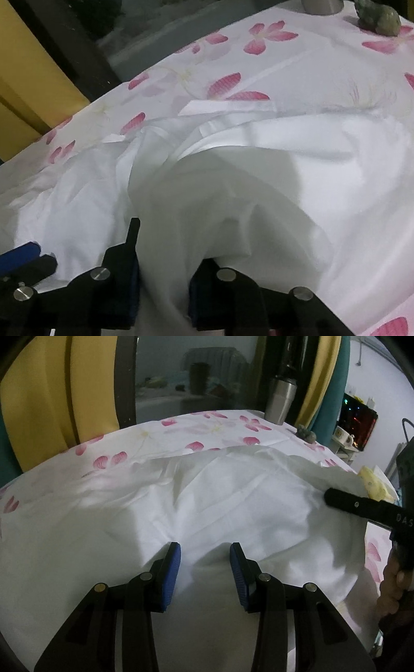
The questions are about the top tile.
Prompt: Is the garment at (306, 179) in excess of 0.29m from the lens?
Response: Nope.

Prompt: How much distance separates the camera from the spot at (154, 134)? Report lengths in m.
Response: 0.189

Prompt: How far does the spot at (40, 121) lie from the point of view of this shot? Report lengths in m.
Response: 0.410

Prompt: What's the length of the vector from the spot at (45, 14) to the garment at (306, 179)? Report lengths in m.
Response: 0.489

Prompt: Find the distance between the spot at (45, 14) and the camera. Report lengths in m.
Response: 0.328

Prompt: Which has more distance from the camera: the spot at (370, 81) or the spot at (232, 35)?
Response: spot at (232, 35)

